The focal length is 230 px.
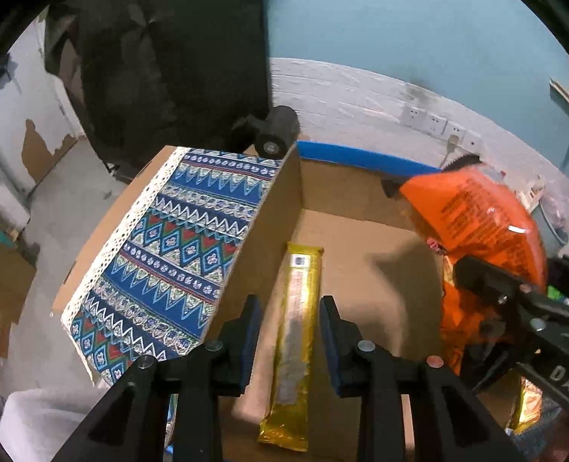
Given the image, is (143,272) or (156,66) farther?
(156,66)

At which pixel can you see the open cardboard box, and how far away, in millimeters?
[366,251], 287 millimeters

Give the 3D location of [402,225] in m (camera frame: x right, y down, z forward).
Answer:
(0.163, -0.008, 0.295)

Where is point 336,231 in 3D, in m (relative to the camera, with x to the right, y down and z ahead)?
(0.069, 0.001, 0.305)

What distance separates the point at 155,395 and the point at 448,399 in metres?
0.092

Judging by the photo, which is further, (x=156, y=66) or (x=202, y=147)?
(x=202, y=147)

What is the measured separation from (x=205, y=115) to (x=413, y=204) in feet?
1.997

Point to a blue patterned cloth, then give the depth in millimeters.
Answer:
[168,259], 295 millimeters

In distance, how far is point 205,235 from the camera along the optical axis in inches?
12.54

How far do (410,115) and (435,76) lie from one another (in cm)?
18.7

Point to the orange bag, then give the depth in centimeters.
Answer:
(476, 221), 8.9 centimeters

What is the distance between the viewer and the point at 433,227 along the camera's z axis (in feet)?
0.361

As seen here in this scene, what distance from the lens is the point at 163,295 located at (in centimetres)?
26.4

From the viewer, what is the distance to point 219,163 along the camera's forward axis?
38.1 cm

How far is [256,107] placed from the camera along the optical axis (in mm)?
757

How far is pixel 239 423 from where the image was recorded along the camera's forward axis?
16.6 centimetres

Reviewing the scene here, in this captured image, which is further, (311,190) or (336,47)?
(336,47)

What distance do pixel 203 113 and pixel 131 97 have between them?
20.9 cm

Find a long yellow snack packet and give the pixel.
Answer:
(295,338)

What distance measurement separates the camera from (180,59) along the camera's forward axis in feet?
1.237

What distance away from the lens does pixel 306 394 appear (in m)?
0.163

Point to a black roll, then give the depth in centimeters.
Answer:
(275, 134), 72.2 centimeters
